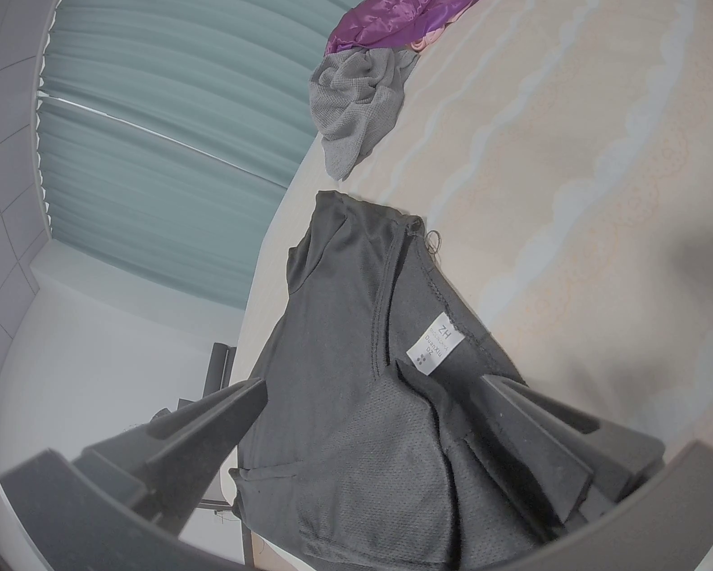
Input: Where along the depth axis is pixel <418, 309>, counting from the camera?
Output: Its depth is about 136 mm.
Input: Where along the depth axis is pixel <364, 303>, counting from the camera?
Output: Its depth is about 181 mm.
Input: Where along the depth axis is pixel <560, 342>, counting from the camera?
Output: Its depth is about 66 mm.
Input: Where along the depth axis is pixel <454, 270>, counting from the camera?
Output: Its depth is about 123 mm.
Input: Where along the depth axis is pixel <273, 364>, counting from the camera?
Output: Its depth is about 352 mm.
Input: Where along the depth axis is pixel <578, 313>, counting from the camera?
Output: Its depth is about 63 mm.
